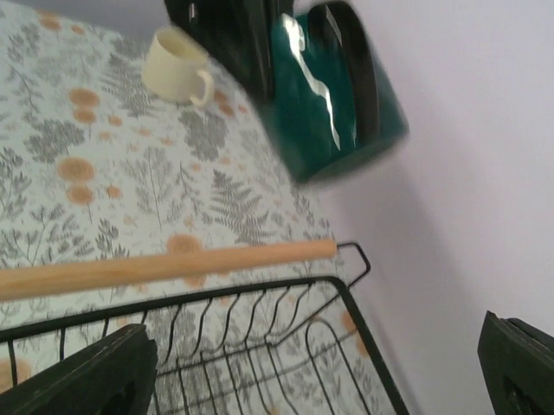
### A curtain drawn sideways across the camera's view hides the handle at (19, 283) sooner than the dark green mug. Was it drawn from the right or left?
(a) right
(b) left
(b)

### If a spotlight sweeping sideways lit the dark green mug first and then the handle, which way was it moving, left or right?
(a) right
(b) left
(b)

